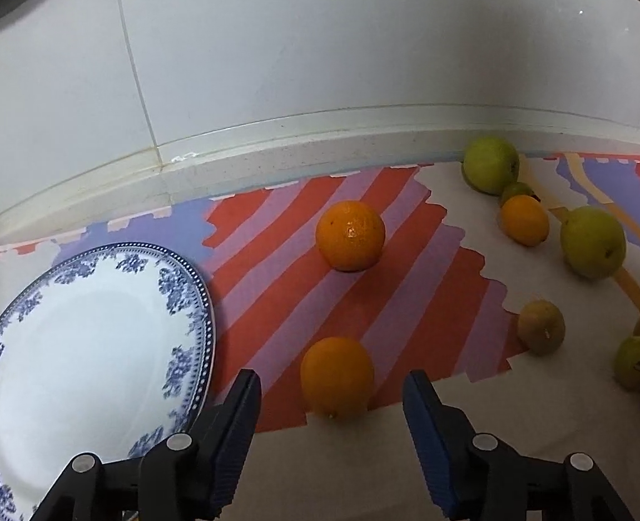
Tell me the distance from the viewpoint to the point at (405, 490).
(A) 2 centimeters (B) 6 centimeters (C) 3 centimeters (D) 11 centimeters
(D) 11 centimeters

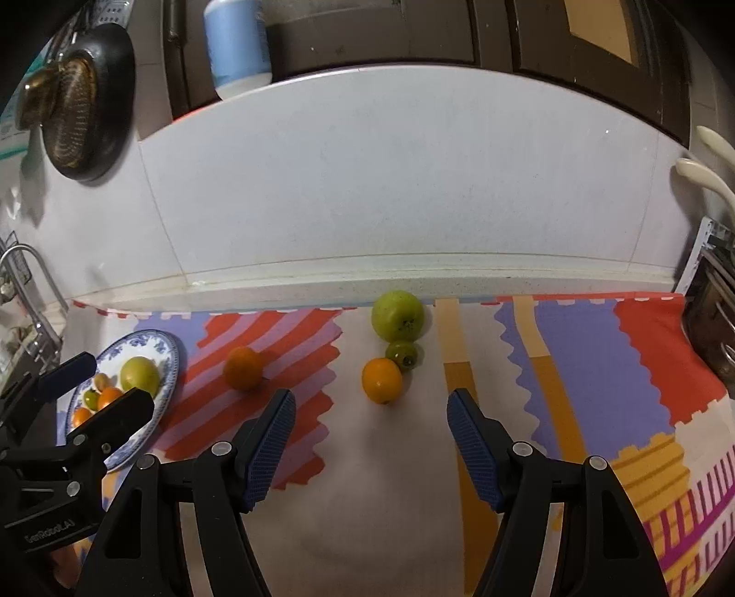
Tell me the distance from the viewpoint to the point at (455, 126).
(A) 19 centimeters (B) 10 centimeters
(A) 19 centimeters

